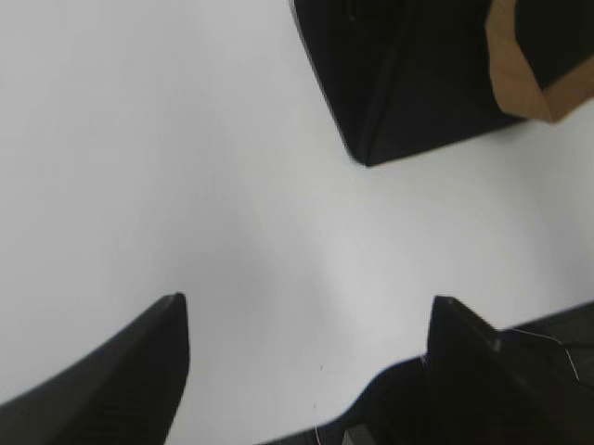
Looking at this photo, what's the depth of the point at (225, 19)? It's 0.382 m away.
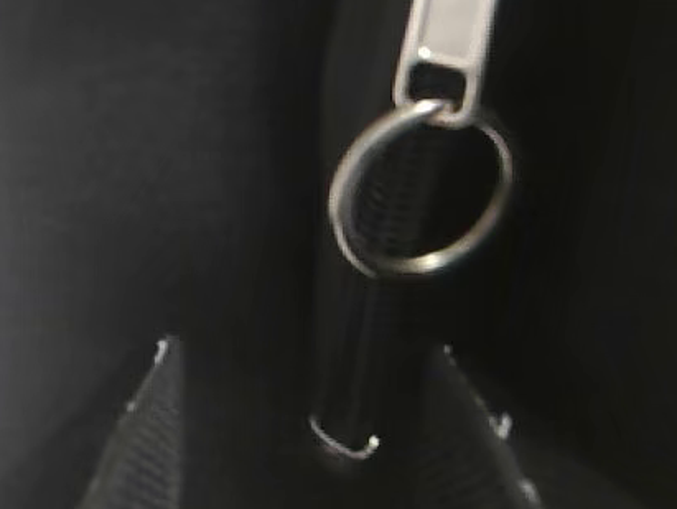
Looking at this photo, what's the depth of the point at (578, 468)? It's 0.087 m away.
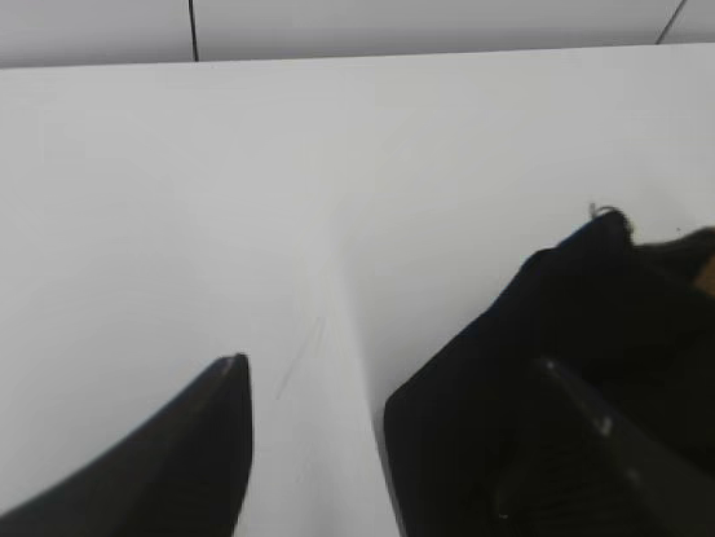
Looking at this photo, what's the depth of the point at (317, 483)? It's 0.320 m away.
